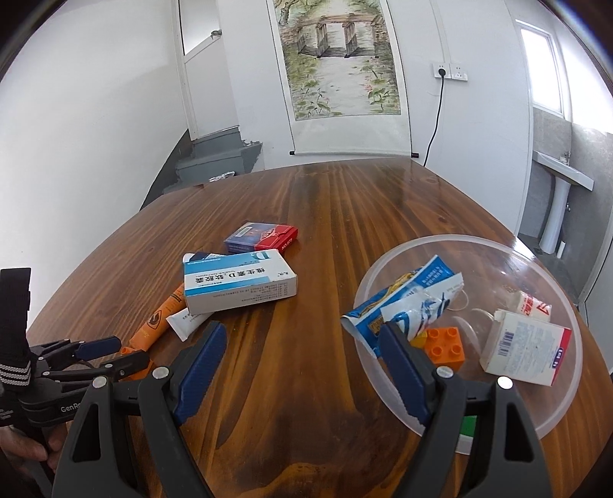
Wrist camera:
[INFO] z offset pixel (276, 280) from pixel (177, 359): 14 cm
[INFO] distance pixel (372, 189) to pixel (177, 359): 47 cm
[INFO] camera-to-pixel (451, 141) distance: 86 cm
